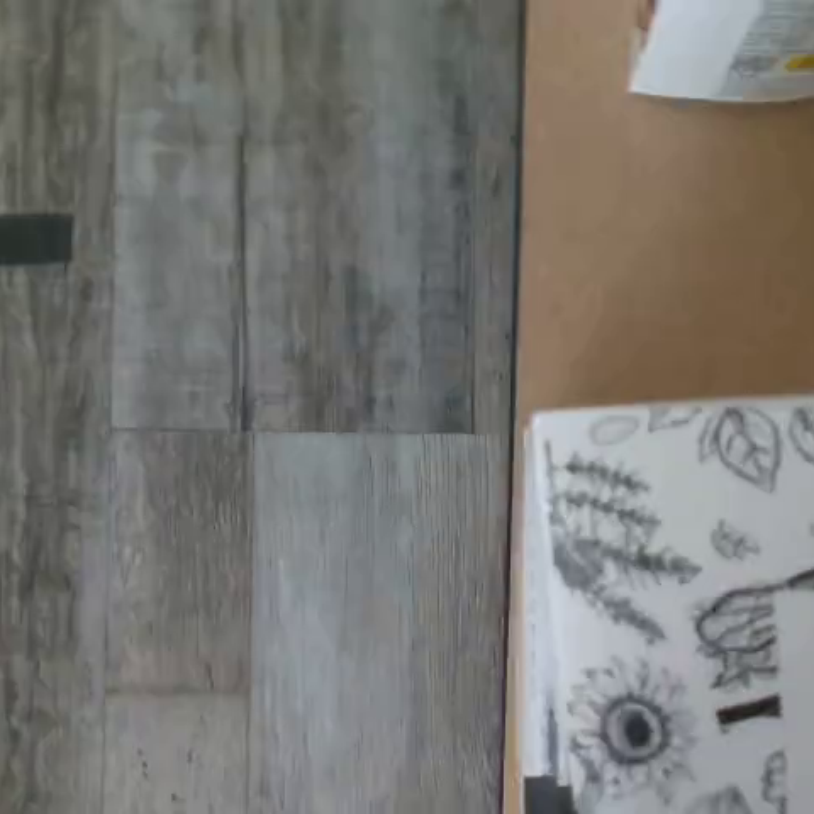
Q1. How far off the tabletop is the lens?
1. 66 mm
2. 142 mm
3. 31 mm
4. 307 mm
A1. 4

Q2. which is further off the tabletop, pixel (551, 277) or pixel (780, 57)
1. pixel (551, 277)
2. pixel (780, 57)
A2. 2

